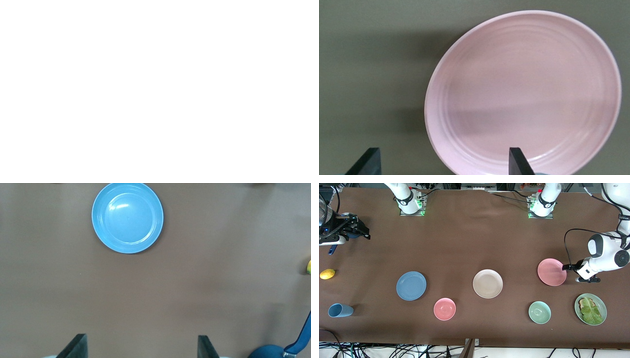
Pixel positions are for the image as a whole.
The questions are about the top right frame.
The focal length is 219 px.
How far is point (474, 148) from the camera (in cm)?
24.9
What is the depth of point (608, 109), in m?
0.224
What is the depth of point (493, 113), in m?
0.241
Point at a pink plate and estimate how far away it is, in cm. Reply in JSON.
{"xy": [525, 98], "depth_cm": 23.7}
